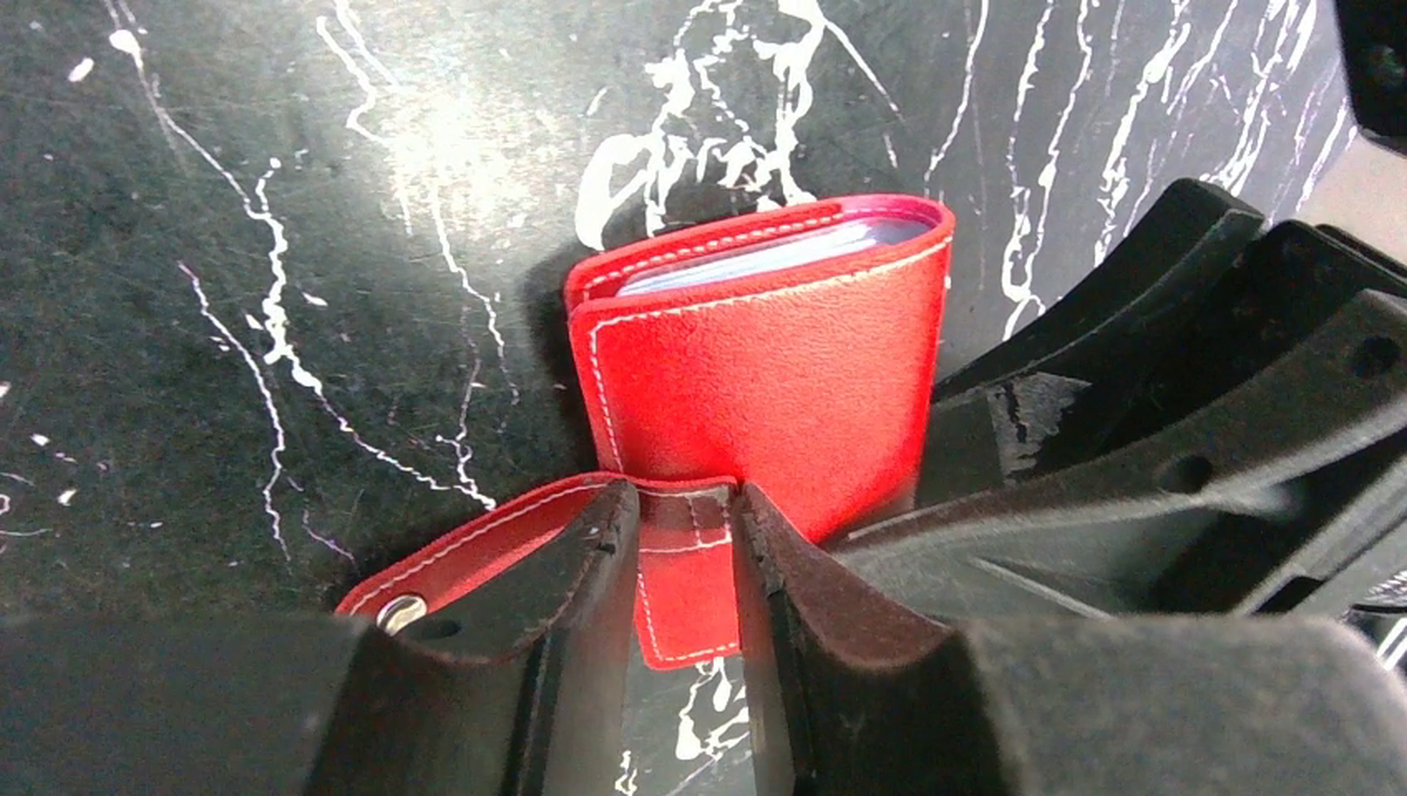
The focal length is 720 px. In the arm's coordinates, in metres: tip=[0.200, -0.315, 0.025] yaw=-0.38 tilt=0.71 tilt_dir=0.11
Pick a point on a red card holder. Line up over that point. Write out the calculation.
Red card holder: at (754, 373)
Going straight down, the gripper lands at: (679, 490)
Offset right in the image ~ 0.011 m
Offset up in the image ~ 0.029 m
Image right, in the arm's axes = (cos(yaw), sin(yaw)) = (cos(-0.38), sin(-0.38)) = (0.929, -0.371)
Image up, in the arm's axes = (-sin(yaw), cos(yaw)) = (0.371, 0.929)
Move = offset right * image right + offset up * image up = 0.011 * (0.929, -0.371) + 0.029 * (0.371, 0.929) = (0.021, 0.023) m
Target = tip + move = (0.200, -0.315) + (0.021, 0.023) = (0.221, -0.292) m
Length of the move = sqrt(0.021**2 + 0.023**2) = 0.031 m
Lined up before the move (within 0.02 m)? 0.031 >= 0.02, so no
